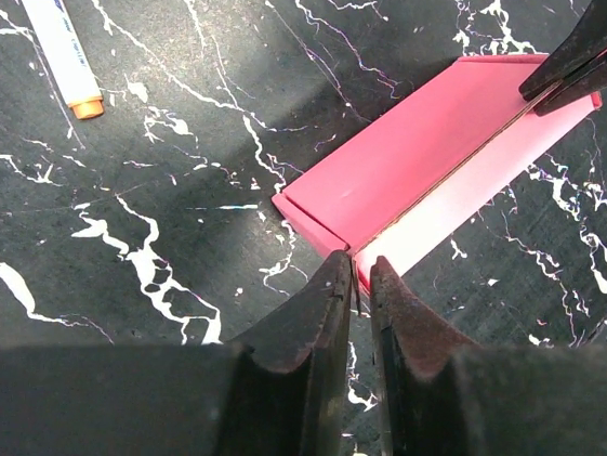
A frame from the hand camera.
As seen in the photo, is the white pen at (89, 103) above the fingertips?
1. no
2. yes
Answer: 2.
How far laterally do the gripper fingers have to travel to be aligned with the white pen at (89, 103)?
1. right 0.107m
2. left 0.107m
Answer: 2.
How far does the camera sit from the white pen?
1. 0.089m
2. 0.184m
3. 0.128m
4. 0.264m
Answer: 2.
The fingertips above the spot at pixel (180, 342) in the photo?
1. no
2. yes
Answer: 2.
